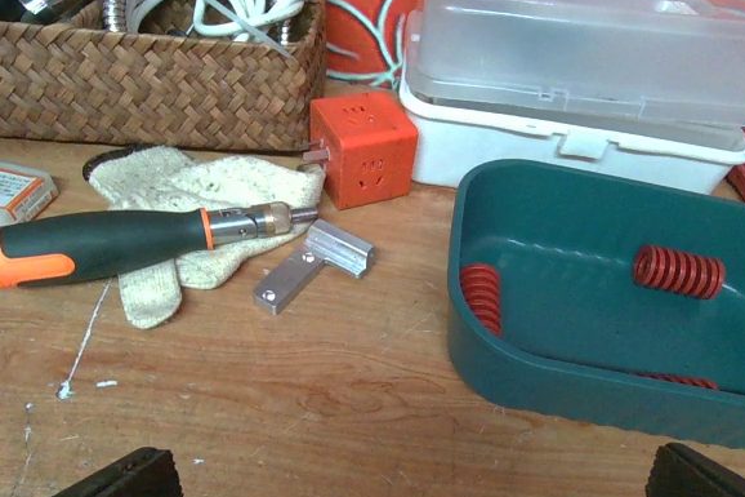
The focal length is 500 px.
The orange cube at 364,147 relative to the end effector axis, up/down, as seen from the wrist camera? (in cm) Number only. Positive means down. -1.0
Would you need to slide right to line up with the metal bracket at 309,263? no
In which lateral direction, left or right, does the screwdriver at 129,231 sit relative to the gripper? left
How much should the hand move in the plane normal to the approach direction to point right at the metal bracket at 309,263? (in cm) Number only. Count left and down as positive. (+6.8, +5.4)
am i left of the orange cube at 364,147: no
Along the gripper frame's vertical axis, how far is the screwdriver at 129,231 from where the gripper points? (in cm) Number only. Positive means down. +2.2
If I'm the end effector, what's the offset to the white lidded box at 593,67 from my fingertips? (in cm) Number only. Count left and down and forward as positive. (-11.6, -6.0, +29.3)
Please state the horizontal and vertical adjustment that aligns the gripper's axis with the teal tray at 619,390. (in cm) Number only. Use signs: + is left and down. (-9.7, +7.4)
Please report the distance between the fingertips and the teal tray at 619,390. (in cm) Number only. 17.4
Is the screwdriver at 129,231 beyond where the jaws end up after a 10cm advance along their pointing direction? yes
